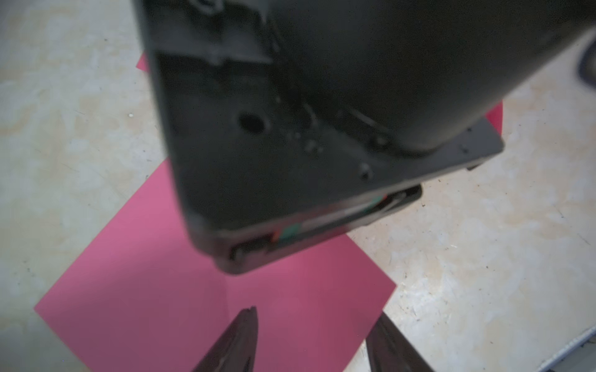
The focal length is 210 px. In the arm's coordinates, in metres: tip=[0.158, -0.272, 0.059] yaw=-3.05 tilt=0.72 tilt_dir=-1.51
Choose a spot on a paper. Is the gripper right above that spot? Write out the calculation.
Paper: pixel (145, 273)
Going straight down, the gripper lands at: (300, 290)
Error right in the image ≈ -0.104 m
Error up in the image ≈ 0.011 m
Image right, in the arm's axes = (cos(yaw), sin(yaw)) = (cos(-3.05), sin(-3.05)) = (-0.996, -0.091)
Image up, in the arm's axes = (-sin(yaw), cos(yaw)) = (0.091, -0.996)
Move = error right · image right + error up · image up = -0.104 · (-0.996, -0.091) + 0.011 · (0.091, -0.996) = (0.105, -0.001) m
New position = tip + move = (0.158, -0.272) + (0.105, -0.001) = (0.263, -0.273) m
Distance to move = √(0.105² + (-0.001)²) = 0.105 m
Lined up (within 0.02 m)? 0.105 ≥ 0.02, so no
